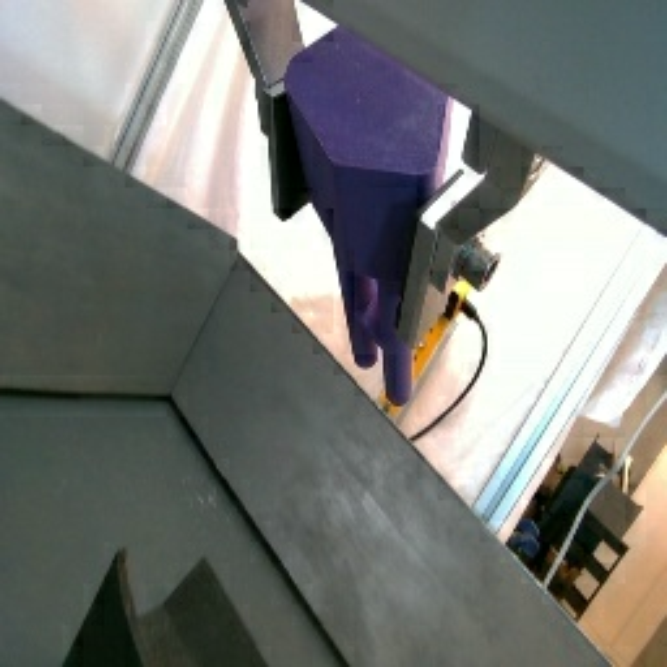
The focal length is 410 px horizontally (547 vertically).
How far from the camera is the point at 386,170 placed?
0.122m

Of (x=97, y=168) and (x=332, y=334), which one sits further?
(x=332, y=334)

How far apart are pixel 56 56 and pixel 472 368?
3.060ft

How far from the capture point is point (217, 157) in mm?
852

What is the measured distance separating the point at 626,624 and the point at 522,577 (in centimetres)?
377.6

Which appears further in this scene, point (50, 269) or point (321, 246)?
point (321, 246)

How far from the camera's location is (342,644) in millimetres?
411

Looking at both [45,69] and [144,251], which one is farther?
[45,69]

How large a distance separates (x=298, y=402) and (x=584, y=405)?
1.200 feet

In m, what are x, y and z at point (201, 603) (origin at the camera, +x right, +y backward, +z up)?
(-0.099, -0.323, -0.160)

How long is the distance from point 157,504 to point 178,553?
48 millimetres

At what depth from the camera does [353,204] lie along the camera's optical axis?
130 millimetres

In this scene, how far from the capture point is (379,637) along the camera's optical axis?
0.418m

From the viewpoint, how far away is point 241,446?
50.9 centimetres

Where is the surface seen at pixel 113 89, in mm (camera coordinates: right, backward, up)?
(-488, -928, 425)

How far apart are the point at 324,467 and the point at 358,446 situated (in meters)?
0.050

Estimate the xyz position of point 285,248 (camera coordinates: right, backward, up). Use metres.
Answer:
(-0.073, -0.742, 0.119)

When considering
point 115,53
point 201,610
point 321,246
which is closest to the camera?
point 201,610

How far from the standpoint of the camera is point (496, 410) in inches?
22.83

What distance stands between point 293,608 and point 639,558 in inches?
154.63

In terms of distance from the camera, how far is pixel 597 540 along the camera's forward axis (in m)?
3.144

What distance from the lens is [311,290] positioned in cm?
70.2

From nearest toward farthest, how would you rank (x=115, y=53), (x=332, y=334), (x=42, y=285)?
1. (x=42, y=285)
2. (x=332, y=334)
3. (x=115, y=53)
